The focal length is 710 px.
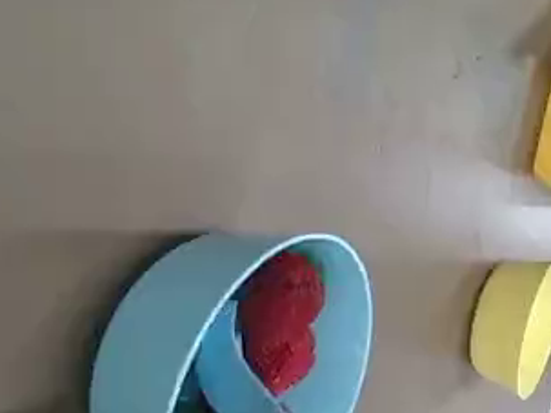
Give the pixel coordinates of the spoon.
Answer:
(253,397)

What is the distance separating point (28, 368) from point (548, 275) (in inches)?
18.46

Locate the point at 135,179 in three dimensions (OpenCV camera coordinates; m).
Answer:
(-0.045, -0.008, 0.236)

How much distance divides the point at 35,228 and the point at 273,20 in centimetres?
12.3

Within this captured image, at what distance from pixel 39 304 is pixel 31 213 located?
0.03 m

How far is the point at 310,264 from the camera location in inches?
10.19

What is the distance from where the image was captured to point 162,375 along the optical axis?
19.9 centimetres

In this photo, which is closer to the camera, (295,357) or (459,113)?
(295,357)

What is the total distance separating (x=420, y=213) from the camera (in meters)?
0.42

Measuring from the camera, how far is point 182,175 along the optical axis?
0.25 m

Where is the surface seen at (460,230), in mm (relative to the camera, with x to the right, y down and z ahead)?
(130, 17, 484)

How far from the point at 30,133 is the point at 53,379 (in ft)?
0.25

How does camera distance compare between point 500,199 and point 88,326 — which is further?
point 500,199

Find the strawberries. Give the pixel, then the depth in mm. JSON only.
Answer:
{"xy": [280, 319], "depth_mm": 247}

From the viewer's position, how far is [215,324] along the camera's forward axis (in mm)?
230

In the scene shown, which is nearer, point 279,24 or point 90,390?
point 90,390

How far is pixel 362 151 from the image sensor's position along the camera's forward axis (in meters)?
0.35

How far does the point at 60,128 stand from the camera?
210mm

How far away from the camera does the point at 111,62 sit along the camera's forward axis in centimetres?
22.0
